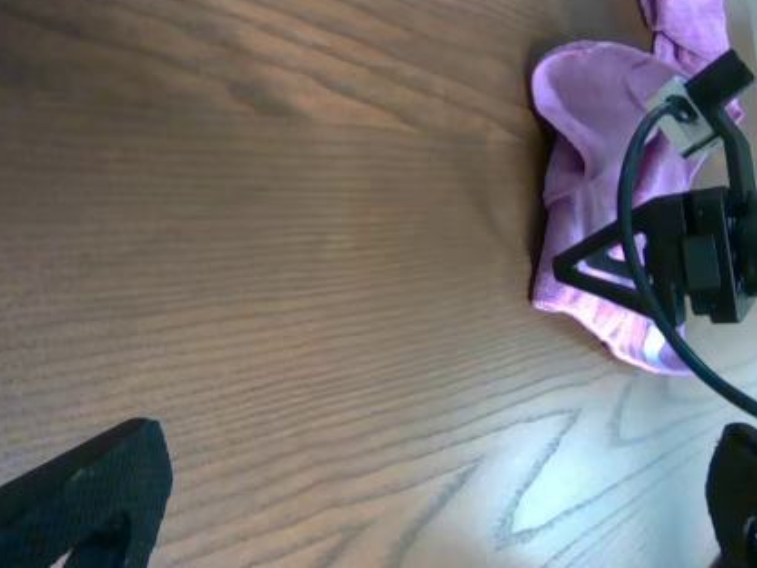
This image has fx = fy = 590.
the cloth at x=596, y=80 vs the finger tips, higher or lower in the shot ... higher
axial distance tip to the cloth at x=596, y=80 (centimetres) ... 33.3
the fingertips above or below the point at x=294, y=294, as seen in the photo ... below
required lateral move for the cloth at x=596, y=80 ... right
